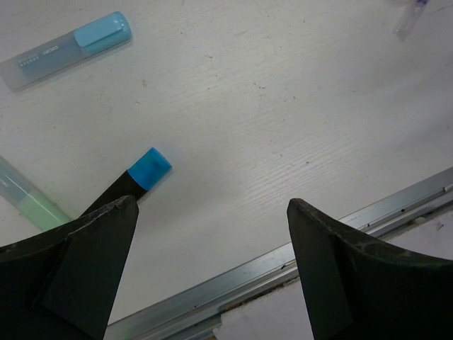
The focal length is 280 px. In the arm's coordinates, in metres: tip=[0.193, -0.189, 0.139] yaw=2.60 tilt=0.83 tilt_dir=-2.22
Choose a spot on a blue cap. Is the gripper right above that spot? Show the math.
Blue cap: pixel (151, 166)
Going straight down, the gripper lands at: (202, 181)
Offset right in the picture ~ -0.046 m
Offset up in the picture ~ 0.015 m
Picture right, in the arm's axes = (cos(yaw), sin(yaw)) = (cos(2.60), sin(2.60)) = (-0.857, 0.516)
Picture up, in the arm's axes = (-sin(yaw), cos(yaw)) = (-0.516, -0.857)
Move = offset right * picture right + offset up * picture up = -0.046 * (-0.857, 0.516) + 0.015 * (-0.516, -0.857) = (0.032, -0.037) m
Target = tip + move = (0.193, -0.189) + (0.032, -0.037) = (0.225, -0.226) m
Length of the move = sqrt(0.032**2 + (-0.037)**2) = 0.049 m
Lined up (within 0.02 m)? 0.049 >= 0.02, so no
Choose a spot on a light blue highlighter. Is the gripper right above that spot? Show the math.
Light blue highlighter: pixel (101, 35)
Going straight down, the gripper lands at: (202, 181)
Offset right in the picture ~ -0.087 m
Offset up in the picture ~ 0.129 m
Picture right, in the arm's axes = (cos(yaw), sin(yaw)) = (cos(2.60), sin(2.60)) = (-0.857, 0.516)
Picture up, in the arm's axes = (-sin(yaw), cos(yaw)) = (-0.516, -0.857)
Move = offset right * picture right + offset up * picture up = -0.087 * (-0.857, 0.516) + 0.129 * (-0.516, -0.857) = (0.008, -0.155) m
Target = tip + move = (0.193, -0.189) + (0.008, -0.155) = (0.201, -0.344) m
Length of the move = sqrt(0.008**2 + (-0.155)**2) = 0.155 m
Lined up (within 0.02 m)? 0.155 >= 0.02, so no
